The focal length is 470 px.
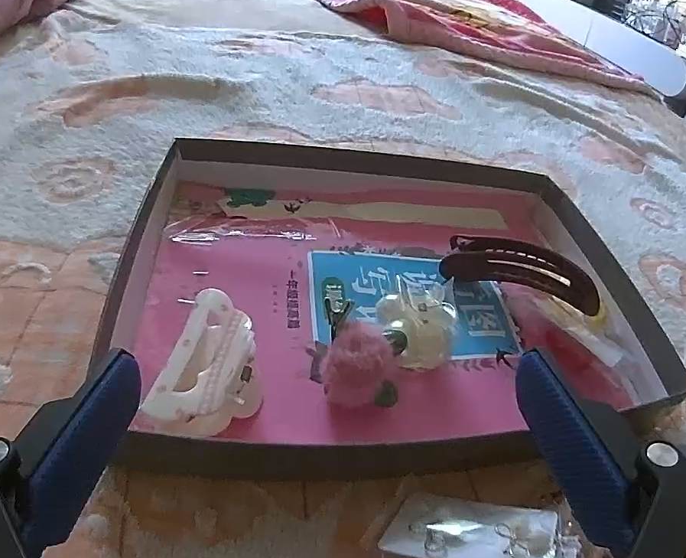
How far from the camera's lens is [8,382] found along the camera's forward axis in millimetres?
186

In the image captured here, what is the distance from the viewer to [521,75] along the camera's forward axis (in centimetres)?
73.6

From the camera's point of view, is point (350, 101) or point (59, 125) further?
point (350, 101)

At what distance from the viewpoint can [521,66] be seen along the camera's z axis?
0.78m

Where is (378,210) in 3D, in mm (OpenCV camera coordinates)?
(27, -50, 345)

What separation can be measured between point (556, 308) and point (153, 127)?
1.180 ft

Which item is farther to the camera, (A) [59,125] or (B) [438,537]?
(A) [59,125]

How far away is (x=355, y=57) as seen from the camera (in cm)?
59.9

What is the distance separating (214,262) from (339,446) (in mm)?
152

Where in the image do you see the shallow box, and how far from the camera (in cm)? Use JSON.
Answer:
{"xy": [570, 288], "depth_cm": 24.9}

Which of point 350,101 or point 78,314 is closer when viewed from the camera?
point 78,314

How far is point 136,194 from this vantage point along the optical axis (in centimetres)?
32.0

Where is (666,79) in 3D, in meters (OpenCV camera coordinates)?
(1.273, -0.728, 1.393)

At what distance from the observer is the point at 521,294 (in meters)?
0.30

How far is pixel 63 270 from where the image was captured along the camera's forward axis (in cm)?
25.0

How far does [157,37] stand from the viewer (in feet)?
1.81

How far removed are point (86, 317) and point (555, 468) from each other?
233 mm

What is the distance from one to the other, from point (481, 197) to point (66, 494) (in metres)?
0.35
